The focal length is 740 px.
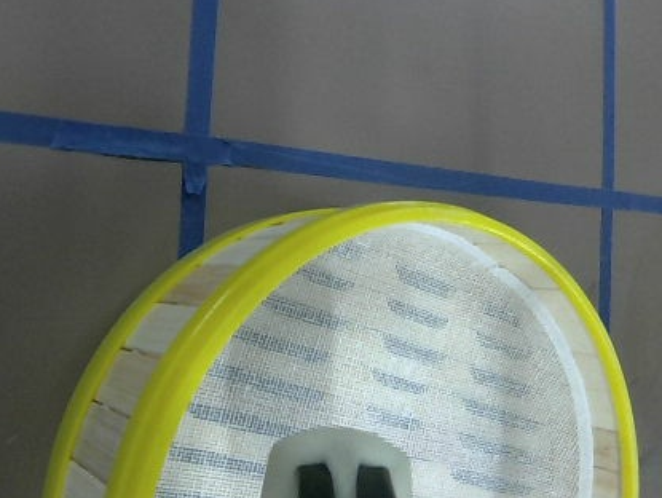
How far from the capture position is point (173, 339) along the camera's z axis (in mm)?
202

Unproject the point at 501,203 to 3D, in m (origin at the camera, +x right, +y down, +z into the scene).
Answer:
(0.081, -0.022, 0.357)

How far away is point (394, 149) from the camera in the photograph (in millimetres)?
318

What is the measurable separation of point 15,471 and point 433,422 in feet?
0.511

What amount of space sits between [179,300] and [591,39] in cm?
28.4

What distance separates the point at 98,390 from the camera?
219mm

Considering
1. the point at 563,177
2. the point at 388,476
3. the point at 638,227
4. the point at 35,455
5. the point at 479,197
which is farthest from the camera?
the point at 638,227

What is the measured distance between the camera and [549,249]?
37.7cm

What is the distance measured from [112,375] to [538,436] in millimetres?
193

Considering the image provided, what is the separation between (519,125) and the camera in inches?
14.31

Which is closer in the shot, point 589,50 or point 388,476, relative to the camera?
point 388,476

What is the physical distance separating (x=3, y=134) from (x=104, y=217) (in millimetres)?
41

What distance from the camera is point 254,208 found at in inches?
10.89

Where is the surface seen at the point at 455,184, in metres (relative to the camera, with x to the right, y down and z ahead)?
(0.056, -0.029, 0.339)

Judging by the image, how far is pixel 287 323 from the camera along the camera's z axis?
0.819 feet

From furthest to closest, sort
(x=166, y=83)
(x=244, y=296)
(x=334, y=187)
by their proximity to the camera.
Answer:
(x=334, y=187) > (x=166, y=83) > (x=244, y=296)

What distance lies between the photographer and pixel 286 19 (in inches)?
11.26

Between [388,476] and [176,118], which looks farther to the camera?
[176,118]

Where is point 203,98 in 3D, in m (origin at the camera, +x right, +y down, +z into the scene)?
(-0.046, -0.055, 0.265)

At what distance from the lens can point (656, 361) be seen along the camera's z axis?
43.0cm

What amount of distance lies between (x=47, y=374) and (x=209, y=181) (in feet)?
0.285

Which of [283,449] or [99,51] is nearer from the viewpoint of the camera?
[283,449]

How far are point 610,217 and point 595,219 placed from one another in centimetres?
1.2
